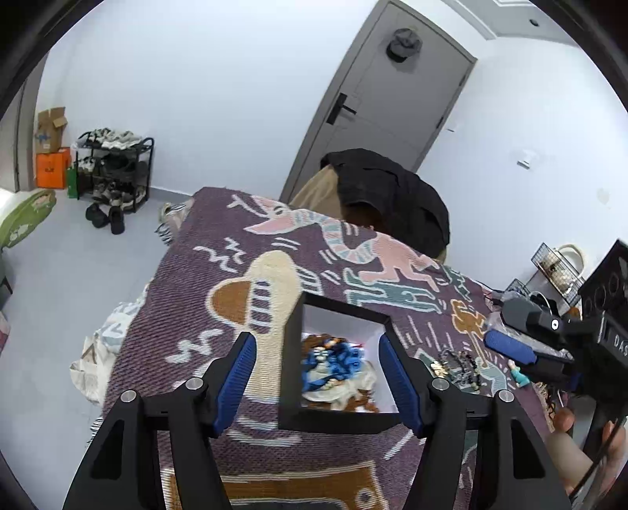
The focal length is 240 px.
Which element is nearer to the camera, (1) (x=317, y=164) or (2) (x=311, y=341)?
(2) (x=311, y=341)

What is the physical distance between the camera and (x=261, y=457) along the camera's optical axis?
0.143 m

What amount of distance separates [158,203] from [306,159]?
1134 mm

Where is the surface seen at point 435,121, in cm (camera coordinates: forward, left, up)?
(138.4, -88.7, 112.6)

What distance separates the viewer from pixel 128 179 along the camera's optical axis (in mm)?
1117

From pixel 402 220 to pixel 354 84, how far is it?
3.776 feet

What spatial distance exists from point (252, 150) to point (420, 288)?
142.6 cm

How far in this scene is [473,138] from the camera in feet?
3.699

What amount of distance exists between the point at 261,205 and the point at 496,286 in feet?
3.606

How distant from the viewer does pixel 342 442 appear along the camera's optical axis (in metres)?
0.178

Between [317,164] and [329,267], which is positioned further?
[317,164]

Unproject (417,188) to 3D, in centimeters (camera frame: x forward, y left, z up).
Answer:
(70.6, -33.0, 27.3)

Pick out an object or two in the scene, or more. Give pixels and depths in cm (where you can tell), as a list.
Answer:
- shoe rack [114,168]
- purple patterned blanket [220,251]: 30.2 cm
- black open box [292,365]: 18.2 cm
- wire basket [555,270]

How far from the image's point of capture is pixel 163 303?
0.650 feet

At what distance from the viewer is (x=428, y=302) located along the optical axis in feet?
1.420

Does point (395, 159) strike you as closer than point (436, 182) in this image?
No

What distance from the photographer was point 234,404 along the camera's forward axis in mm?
79

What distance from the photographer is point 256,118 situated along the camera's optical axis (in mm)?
1276
